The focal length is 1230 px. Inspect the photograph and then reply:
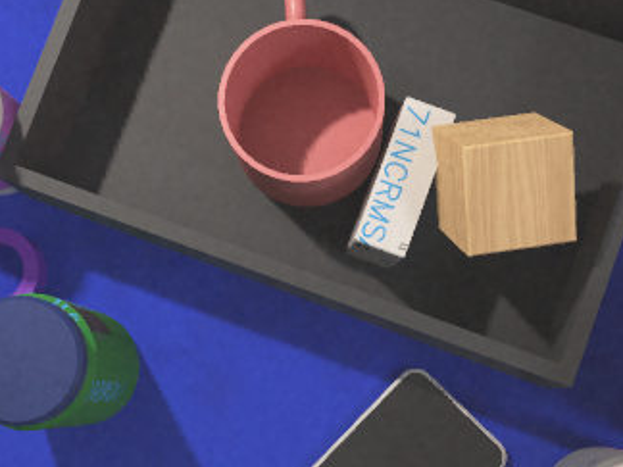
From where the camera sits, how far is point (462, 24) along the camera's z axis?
2.240 ft

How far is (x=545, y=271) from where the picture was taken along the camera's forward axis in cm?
66.3

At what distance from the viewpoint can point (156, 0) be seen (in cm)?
69.1

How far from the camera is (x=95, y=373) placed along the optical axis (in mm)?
551

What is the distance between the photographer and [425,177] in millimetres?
599

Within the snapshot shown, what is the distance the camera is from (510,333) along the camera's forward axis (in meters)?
0.660

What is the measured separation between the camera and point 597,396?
2.155 ft
